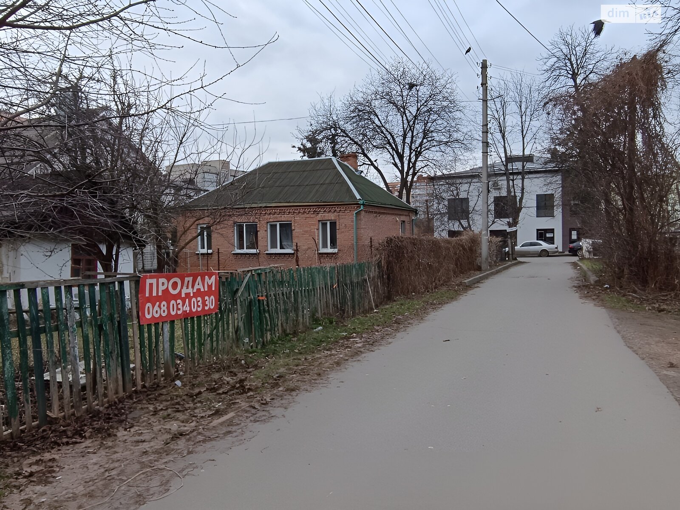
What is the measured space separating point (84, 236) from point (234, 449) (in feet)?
18.4

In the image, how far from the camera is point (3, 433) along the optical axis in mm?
4656

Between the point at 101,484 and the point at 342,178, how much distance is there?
2135 cm

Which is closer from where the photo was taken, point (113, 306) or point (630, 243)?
point (113, 306)

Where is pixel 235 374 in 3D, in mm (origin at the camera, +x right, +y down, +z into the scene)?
(-1392, 1596, 7172)

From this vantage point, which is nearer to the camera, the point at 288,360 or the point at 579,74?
the point at 288,360

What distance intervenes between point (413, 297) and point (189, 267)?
42.6ft

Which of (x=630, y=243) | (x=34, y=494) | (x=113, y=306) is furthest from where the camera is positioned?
(x=630, y=243)

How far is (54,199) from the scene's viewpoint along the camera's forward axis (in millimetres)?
5215

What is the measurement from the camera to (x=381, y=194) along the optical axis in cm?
2752

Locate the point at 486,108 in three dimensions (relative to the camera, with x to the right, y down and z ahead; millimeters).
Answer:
(6575, -6575, 24141)

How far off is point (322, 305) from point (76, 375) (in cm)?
643

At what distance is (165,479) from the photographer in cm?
410

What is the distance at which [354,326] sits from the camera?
1109cm

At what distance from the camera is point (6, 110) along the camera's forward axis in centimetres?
498

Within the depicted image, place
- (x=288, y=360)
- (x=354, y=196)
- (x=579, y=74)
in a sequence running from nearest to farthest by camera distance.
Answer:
1. (x=288, y=360)
2. (x=354, y=196)
3. (x=579, y=74)

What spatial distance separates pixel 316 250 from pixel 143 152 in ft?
50.9

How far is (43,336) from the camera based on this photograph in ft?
27.7

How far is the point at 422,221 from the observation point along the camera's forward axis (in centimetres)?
5112

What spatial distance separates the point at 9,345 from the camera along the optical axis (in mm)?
4688

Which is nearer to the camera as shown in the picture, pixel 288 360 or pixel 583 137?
pixel 288 360

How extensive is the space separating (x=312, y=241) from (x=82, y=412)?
1845 cm

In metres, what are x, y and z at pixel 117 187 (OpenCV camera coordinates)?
(-2.38, -0.72, 5.73)
